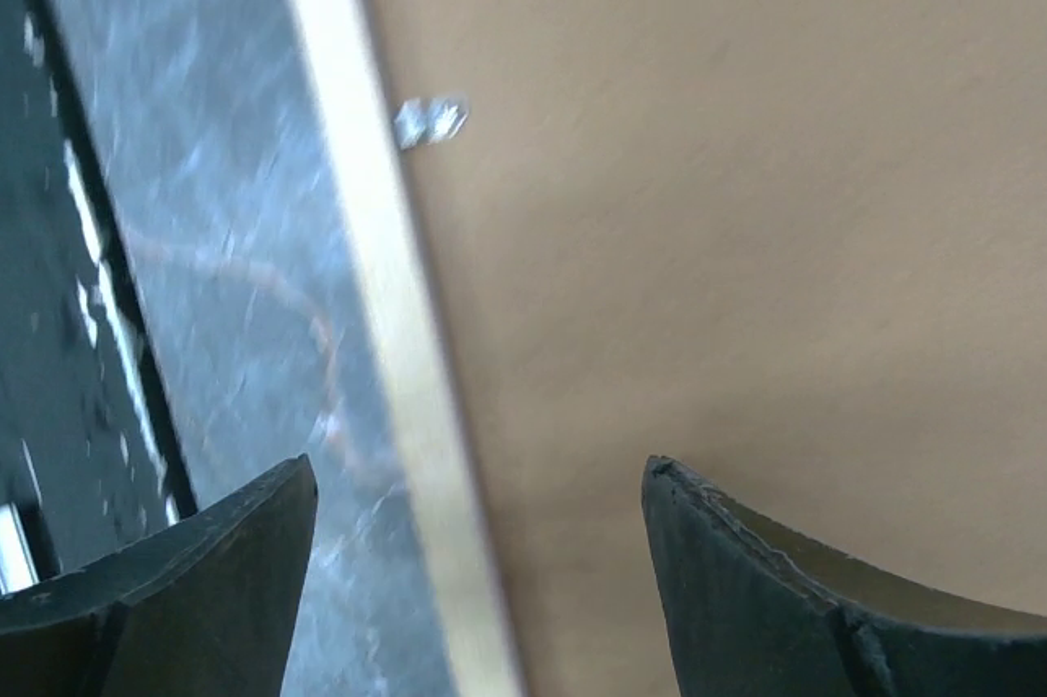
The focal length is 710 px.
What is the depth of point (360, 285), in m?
0.182
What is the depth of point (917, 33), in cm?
15.5
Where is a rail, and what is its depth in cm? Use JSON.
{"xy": [399, 328], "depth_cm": 16.8}
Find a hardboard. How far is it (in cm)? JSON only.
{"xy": [806, 243], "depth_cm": 16.3}
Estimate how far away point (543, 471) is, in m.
0.176
